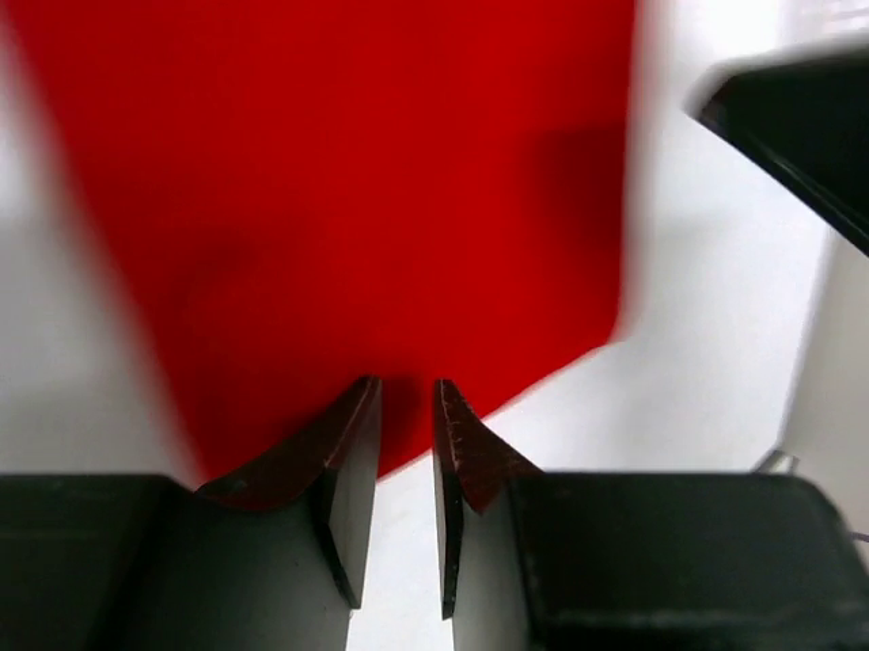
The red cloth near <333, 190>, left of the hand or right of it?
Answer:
left
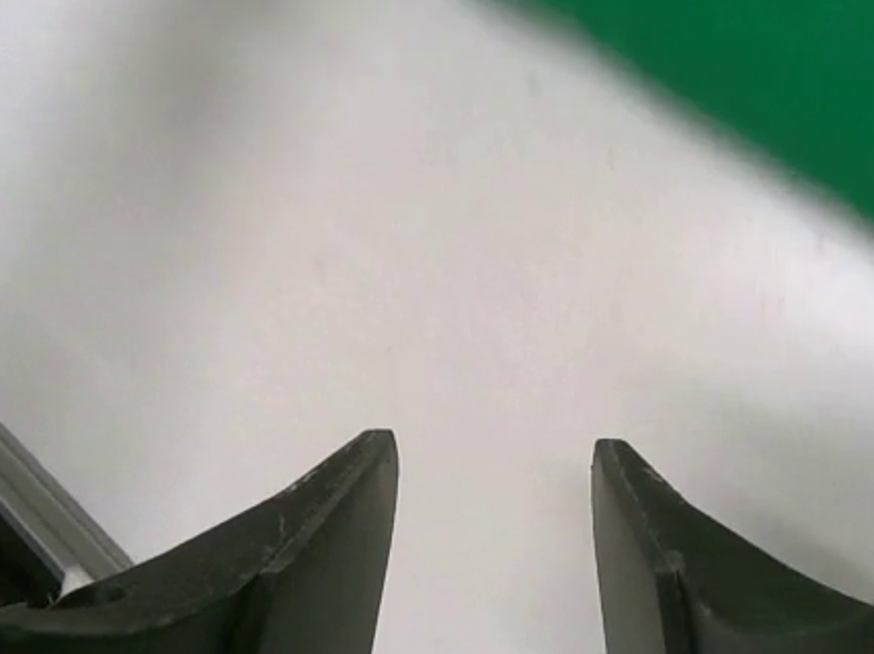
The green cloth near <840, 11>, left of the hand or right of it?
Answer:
right
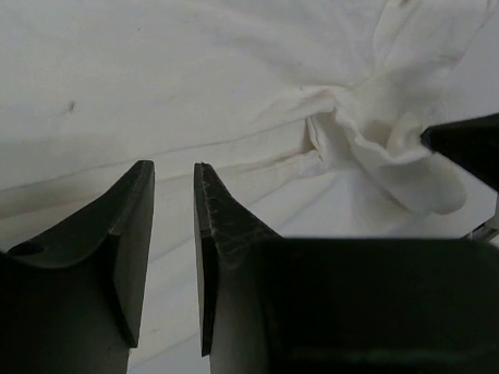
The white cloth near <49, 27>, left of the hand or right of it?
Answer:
left
